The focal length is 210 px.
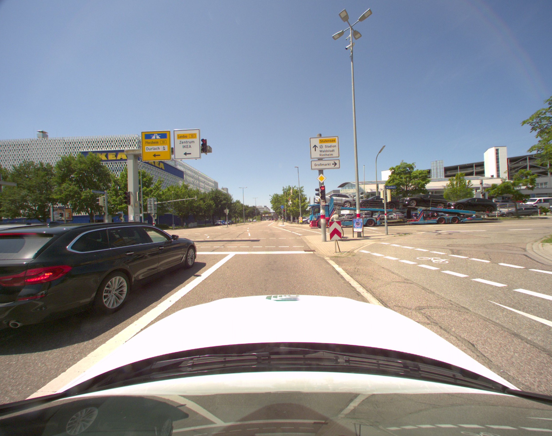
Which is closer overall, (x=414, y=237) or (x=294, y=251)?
(x=294, y=251)

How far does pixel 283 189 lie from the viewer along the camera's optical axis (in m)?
71.2

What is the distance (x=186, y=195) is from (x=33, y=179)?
3264cm

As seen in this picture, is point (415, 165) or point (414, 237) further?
point (415, 165)

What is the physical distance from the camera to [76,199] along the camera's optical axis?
47770mm

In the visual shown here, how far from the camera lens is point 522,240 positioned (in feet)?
33.3

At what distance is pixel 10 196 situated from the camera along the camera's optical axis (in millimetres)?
48172

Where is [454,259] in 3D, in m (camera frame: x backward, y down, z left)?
(-6.77, 1.37, -5.74)

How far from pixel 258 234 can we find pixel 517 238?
16.4 metres

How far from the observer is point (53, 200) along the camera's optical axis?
49.0m

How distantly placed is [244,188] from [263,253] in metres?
50.2

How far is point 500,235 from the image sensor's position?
1219 cm

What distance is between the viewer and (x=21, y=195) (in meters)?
46.2

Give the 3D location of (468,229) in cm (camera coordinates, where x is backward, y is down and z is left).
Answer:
(-1629, 99, -1485)

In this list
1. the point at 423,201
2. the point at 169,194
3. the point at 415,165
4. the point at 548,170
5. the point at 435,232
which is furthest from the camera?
the point at 169,194

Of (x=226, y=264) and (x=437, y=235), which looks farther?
(x=437, y=235)

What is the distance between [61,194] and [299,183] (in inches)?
2225

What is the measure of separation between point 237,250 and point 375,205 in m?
19.4

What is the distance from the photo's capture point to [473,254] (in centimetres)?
745

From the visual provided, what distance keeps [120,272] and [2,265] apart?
52.4 inches

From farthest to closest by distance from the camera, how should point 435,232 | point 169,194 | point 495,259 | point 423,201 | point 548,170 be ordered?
point 169,194 → point 423,201 → point 435,232 → point 548,170 → point 495,259

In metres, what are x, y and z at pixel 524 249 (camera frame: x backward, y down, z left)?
(-7.99, 1.27, -9.48)

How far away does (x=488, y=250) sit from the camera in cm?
803
